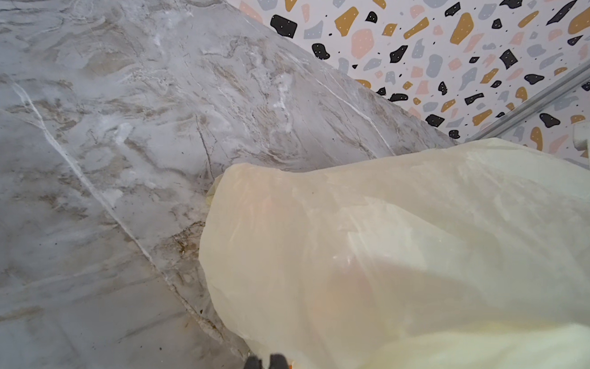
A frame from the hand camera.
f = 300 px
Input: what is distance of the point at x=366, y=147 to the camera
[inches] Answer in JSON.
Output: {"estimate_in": 23}
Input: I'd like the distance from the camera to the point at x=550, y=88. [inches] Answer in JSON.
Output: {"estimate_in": 32}
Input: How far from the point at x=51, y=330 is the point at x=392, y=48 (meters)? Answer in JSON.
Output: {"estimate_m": 0.74}
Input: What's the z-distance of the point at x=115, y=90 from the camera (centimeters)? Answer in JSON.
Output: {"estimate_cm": 32}
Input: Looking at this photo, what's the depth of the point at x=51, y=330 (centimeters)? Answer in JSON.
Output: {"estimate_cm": 19}
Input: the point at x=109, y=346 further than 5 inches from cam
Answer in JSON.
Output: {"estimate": true}
